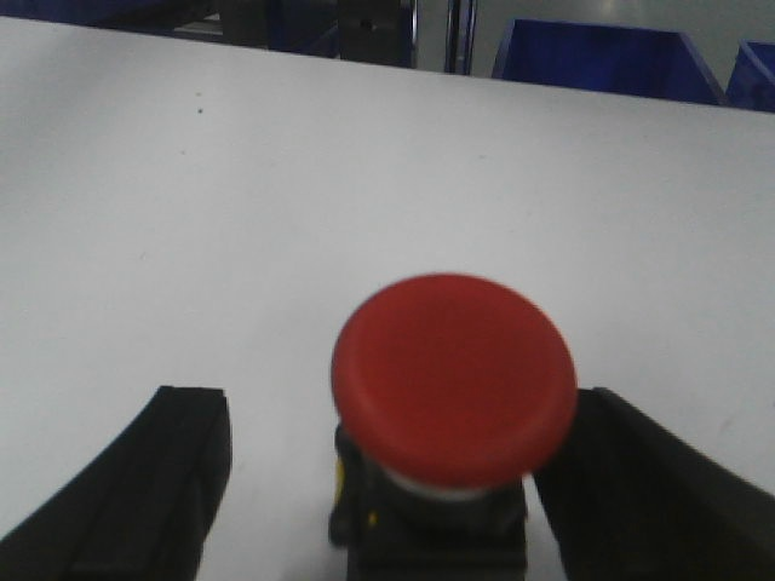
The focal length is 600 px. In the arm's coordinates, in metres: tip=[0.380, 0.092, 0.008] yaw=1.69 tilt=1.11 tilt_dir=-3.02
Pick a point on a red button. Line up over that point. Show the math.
Red button: at (454, 379)
Going straight down, the gripper lands at: (386, 419)
Gap right in the image ≈ 0.009 m
Gap up in the image ≈ -0.015 m (measured in the arm's xy plane; from this camera angle, the point appears above the landing spot)
Image right, in the arm's axes = (cos(yaw), sin(yaw)) = (cos(1.69), sin(1.69)) = (-0.119, 0.993)
Image up, in the arm's axes = (-sin(yaw), cos(yaw)) = (-0.993, -0.119)
Move = gap right * image right + gap up * image up = 0.009 * (-0.119, 0.993) + (-0.015) * (-0.993, -0.119) = (0.014, 0.011) m
Target = tip + move = (0.380, 0.092) + (0.014, 0.011) = (0.394, 0.103) m
Length of the move = sqrt(0.014^2 + 0.011^2) = 0.018 m
Lined up before moving (within 0.02 m)? 0.018 < 0.02, so yes
